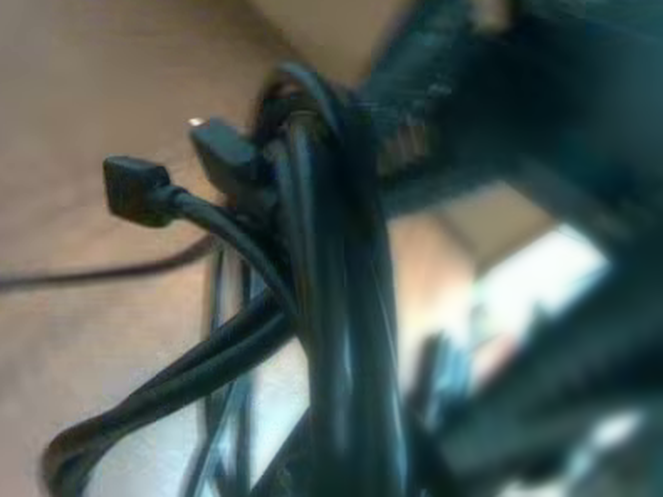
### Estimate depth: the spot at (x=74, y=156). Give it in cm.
43.0

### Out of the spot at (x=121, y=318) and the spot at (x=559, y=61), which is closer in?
spot at (x=559, y=61)

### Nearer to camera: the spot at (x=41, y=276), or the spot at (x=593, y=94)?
spot at (x=593, y=94)

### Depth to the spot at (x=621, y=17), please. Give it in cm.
11.2

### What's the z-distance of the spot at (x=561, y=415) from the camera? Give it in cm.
9.9

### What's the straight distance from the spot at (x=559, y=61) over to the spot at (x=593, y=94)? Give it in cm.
1.5

